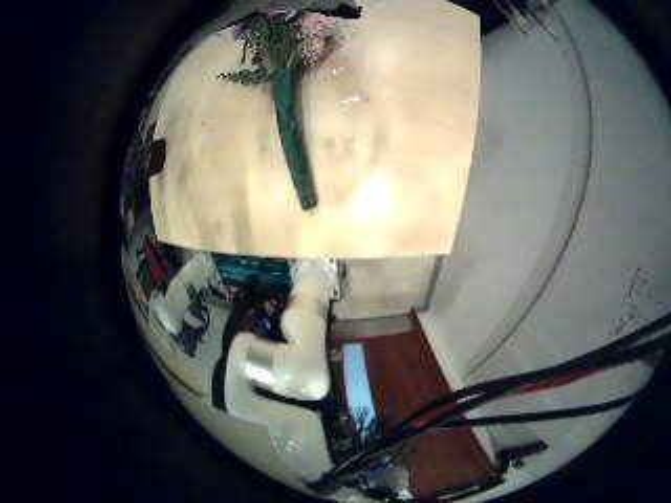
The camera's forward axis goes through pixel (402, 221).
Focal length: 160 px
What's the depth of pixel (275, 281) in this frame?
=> 39.0 cm
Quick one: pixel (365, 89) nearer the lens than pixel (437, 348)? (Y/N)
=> Y
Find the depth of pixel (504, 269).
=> 71.5 cm
